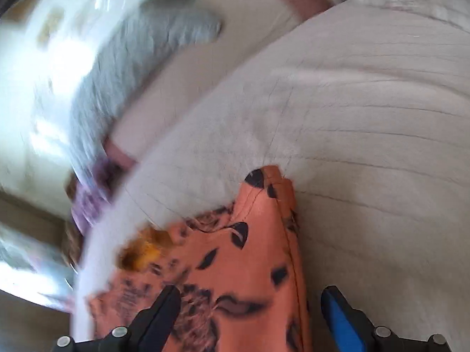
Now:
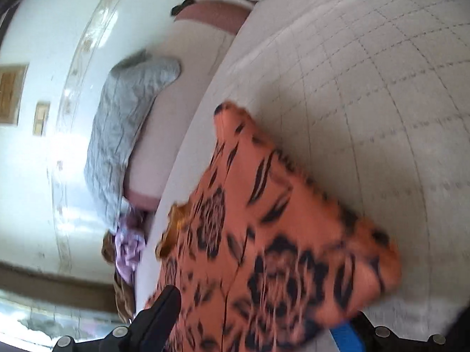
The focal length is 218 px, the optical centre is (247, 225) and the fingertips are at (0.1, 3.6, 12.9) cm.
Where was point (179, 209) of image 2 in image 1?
[153, 234]
